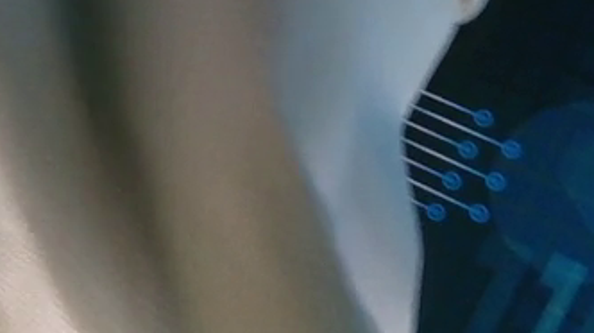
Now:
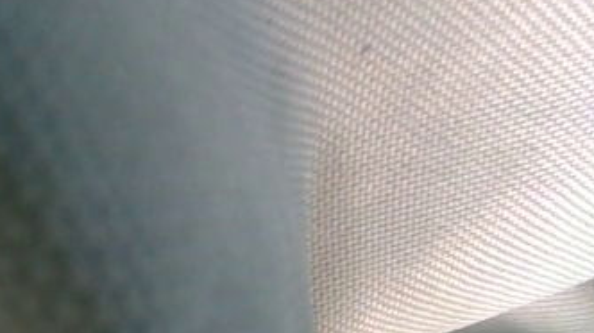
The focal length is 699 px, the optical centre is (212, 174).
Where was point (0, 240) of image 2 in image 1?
moved
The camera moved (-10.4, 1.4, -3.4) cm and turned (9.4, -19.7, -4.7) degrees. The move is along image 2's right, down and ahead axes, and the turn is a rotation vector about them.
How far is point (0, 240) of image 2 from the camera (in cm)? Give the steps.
Same point in image 1: it moved, so can't triangulate
Depth ≈ 4.9 cm
